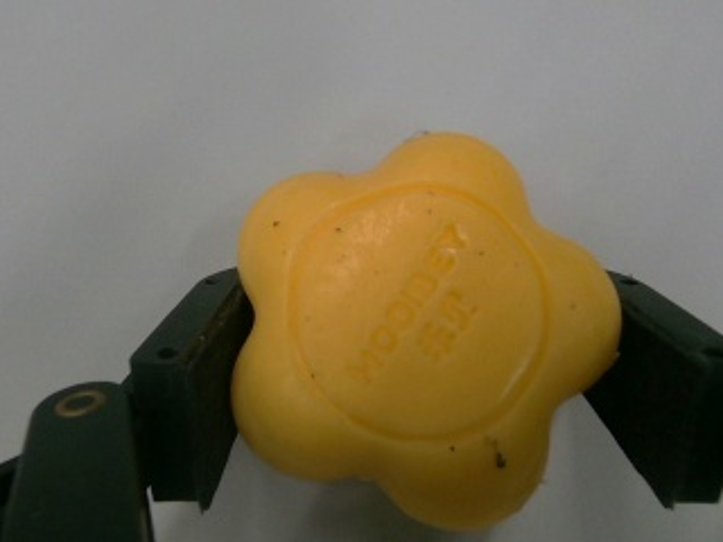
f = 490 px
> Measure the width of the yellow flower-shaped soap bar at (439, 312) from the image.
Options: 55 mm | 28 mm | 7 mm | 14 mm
55 mm
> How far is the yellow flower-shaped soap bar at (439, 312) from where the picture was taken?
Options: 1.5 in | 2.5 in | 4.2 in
2.5 in
